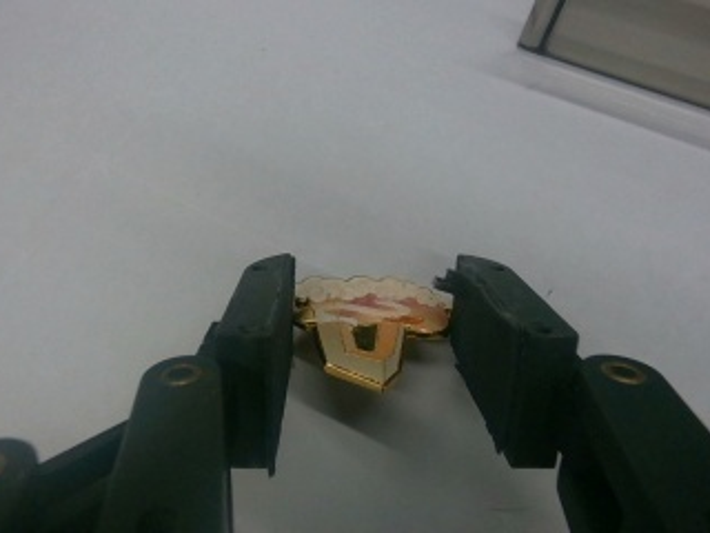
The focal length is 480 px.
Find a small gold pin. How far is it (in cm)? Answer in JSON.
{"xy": [360, 312], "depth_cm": 8.9}
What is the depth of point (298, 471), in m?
0.102
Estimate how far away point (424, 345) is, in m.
0.097
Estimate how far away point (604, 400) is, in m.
0.061
